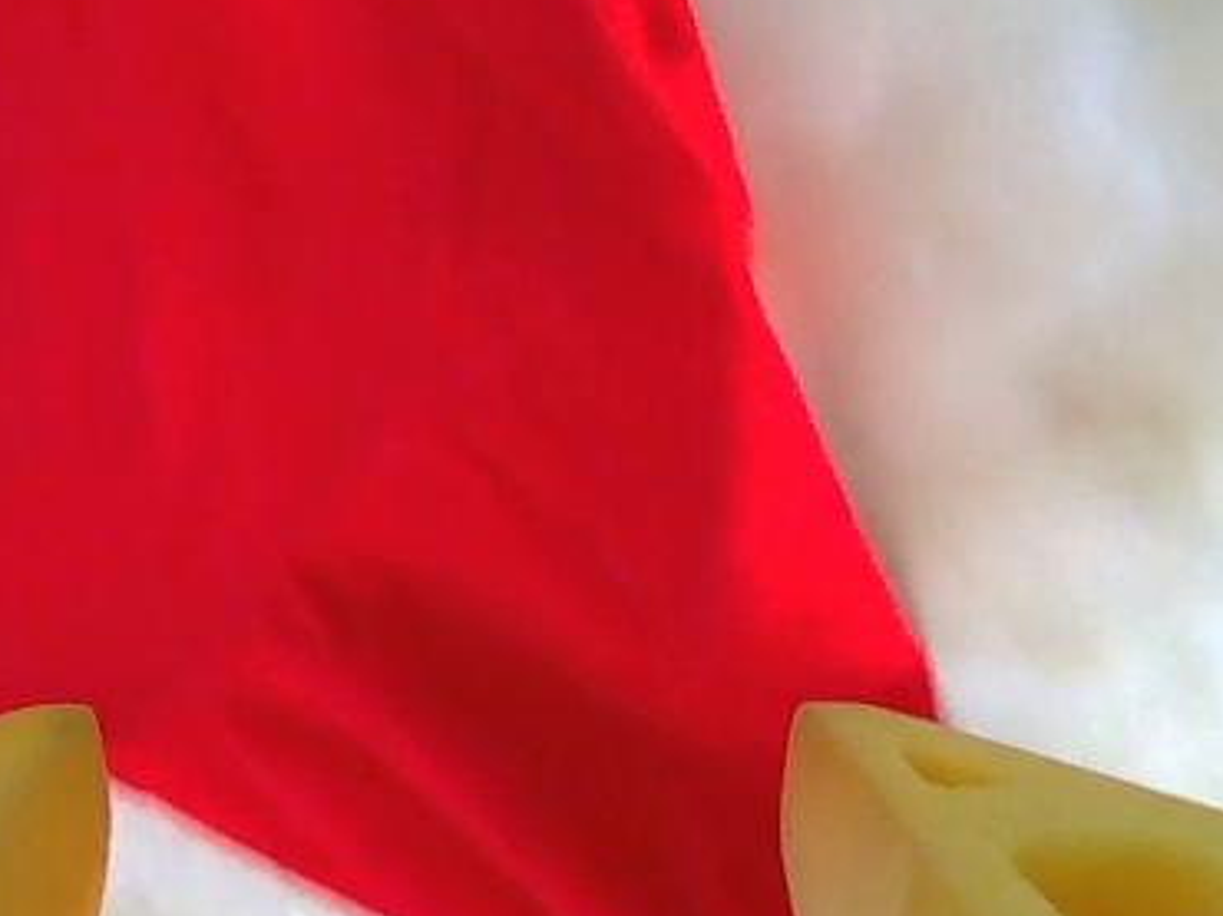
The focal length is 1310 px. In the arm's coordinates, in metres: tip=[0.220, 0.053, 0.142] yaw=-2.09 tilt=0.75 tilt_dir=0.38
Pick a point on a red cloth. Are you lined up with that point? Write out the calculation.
Red cloth: pixel (57, 180)
Where the gripper would land, going straight down: (943, 492)
Error right in the picture ≈ -0.200 m
Error up in the picture ≈ 0.055 m
Picture right, in the arm's axes = (cos(yaw), sin(yaw)) = (cos(-2.09), sin(-2.09)) = (-0.496, -0.868)
Picture up, in the arm's axes = (-sin(yaw), cos(yaw)) = (0.868, -0.496)
Move = error right × picture right + error up × picture up = -0.200 × (-0.496, -0.868) + 0.055 × (0.868, -0.496) = (0.147, 0.146) m
New position = tip + move = (0.220, 0.053) + (0.147, 0.146) = (0.367, 0.199) m
Length of the move = √(0.147² + 0.146²) = 0.207 m
Lined up (within 0.02 m)? 0.207 ≥ 0.02, so no
